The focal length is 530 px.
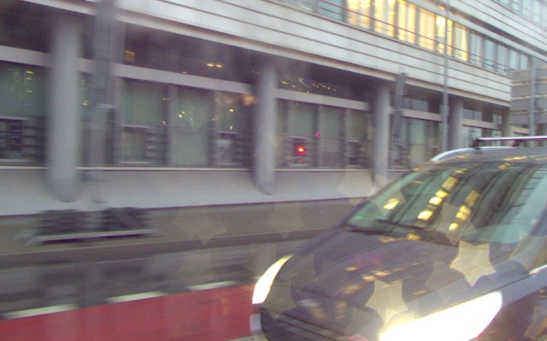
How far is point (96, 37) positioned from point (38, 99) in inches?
126

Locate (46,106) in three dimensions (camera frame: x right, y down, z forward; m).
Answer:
(-5.19, -1.40, 12.34)

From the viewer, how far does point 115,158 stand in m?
13.3

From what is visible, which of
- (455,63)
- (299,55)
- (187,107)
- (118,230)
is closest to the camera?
(118,230)

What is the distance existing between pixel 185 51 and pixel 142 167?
3357 mm

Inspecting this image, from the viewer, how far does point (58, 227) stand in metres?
9.12

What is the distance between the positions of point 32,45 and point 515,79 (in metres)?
18.3

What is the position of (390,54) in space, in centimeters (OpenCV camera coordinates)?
(425, -402, 1915)

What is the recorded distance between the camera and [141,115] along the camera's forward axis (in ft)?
46.1

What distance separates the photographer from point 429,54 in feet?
68.3

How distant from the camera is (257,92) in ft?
52.0

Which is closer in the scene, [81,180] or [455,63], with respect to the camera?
[81,180]

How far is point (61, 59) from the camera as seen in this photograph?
37.8 ft

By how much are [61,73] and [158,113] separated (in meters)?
3.21

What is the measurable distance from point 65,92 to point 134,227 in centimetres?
357

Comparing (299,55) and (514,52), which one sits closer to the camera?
(299,55)

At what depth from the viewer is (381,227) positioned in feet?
13.8

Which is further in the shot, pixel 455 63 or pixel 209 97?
pixel 455 63

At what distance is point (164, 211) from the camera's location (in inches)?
521

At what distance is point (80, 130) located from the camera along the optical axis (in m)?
12.7

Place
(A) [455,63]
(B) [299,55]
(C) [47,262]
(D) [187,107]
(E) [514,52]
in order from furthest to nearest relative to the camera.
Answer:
1. (E) [514,52]
2. (A) [455,63]
3. (B) [299,55]
4. (D) [187,107]
5. (C) [47,262]

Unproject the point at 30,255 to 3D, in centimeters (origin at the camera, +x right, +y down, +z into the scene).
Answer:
(-376, 127, 841)

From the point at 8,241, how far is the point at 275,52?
8886 millimetres
